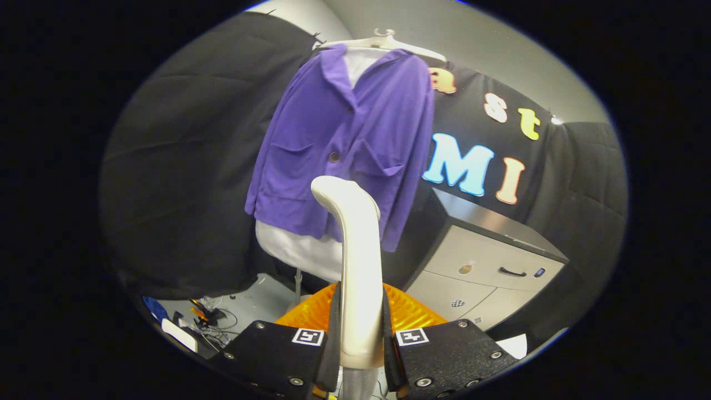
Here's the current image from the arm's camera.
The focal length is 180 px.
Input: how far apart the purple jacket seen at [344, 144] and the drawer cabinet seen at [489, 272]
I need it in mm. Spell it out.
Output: four hundred seventy-five millimetres
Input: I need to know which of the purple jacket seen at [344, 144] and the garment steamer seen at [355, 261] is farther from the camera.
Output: the purple jacket
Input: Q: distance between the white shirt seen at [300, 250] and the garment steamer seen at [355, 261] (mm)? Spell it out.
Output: three hundred thirty-eight millimetres
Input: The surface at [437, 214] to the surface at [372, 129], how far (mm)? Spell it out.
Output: two hundred fifty-seven millimetres
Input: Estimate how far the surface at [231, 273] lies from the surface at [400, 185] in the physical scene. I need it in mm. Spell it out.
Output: one thousand one hundred fifty-nine millimetres
